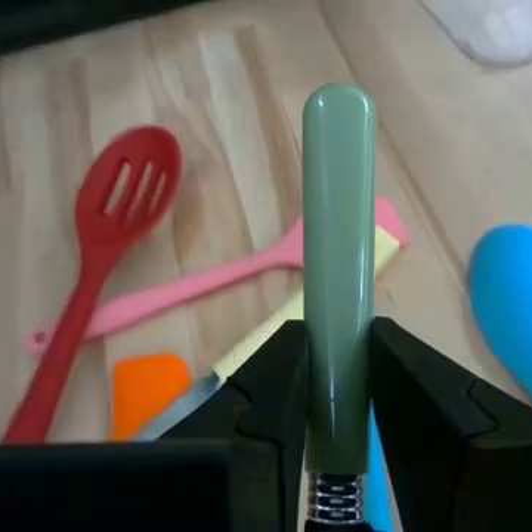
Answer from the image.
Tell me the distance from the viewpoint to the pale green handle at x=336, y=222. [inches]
3.9 in

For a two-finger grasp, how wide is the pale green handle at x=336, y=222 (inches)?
0.6 in

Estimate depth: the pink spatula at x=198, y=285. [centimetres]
25.8 cm

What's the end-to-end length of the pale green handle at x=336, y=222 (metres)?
0.080 m

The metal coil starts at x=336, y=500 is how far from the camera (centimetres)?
9.7 cm

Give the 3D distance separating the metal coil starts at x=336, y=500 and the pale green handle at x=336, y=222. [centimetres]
5.6 cm

